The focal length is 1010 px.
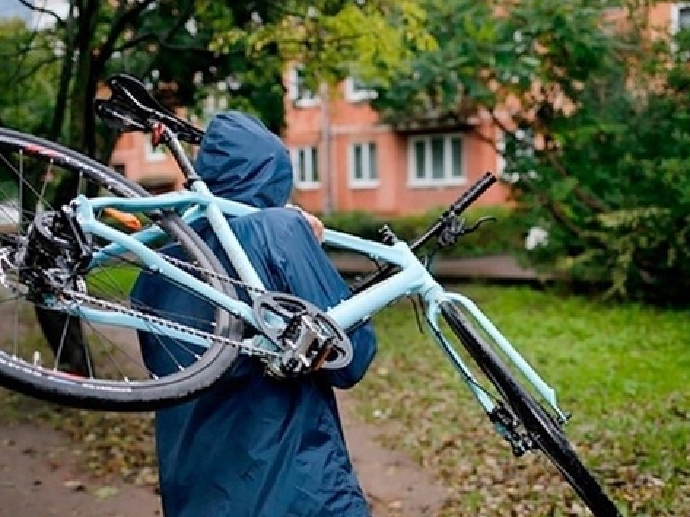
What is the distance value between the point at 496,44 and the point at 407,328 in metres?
4.57

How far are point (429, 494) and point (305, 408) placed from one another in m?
5.30

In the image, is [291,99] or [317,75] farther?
[291,99]

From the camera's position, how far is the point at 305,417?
269 centimetres

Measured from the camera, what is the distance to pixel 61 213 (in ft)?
8.55

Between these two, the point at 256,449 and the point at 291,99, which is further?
the point at 291,99

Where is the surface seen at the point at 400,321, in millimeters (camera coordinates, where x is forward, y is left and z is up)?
(16334, -894, -1012)

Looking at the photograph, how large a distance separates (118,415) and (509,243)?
14.6 meters

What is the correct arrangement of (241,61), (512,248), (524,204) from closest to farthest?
(241,61), (524,204), (512,248)

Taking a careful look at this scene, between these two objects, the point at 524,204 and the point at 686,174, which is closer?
the point at 686,174

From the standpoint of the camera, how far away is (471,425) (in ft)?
31.4

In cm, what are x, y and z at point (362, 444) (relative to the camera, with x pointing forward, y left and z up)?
(940, -16, -173)

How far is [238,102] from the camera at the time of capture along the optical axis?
13.1 m

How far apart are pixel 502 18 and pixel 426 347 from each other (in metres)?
5.45

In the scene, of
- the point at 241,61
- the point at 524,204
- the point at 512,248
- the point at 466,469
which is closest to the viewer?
the point at 466,469

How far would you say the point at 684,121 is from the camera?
13.4 meters

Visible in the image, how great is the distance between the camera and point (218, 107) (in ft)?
45.1

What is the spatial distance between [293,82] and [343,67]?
6.49ft

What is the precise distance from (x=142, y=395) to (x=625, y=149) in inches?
575

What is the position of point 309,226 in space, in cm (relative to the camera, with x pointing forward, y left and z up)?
(277, 10, 9)

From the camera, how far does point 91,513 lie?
24.4 feet

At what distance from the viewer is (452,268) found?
22.6 m

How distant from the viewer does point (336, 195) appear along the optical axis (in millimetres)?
37176
